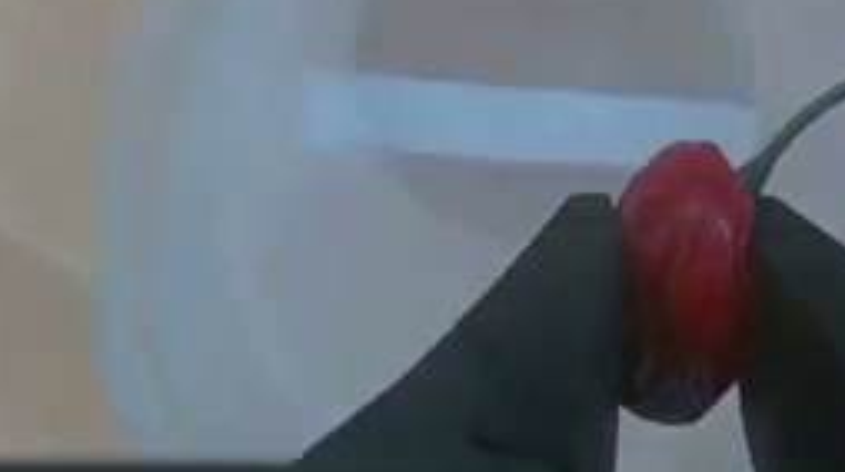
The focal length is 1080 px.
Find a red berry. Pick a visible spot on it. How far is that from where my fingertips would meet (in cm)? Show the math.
Where the fingertips would meet: at (671, 279), depth ≈ 10.9 cm
Red berry: at (683, 201), depth ≈ 9.3 cm
Ahead = object depth - fingertip depth = 9.3 - 10.9 = -1.6 cm
Right of the fingertips ≈ 0.0 cm
Down from the fingertips ≈ -0.9 cm
Straight-line distance = √(ahead² + right² + down²) = √((-1.6)² + 0.0² + (-0.9)²) = 1.8 cm
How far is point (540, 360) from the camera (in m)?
0.073
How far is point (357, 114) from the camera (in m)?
0.161
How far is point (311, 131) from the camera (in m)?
0.161
